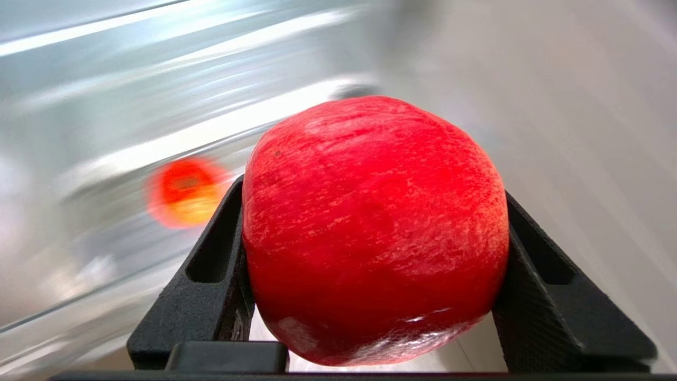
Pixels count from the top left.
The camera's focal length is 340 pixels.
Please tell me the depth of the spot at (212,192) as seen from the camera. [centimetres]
Somewhere near 43.2 centimetres.
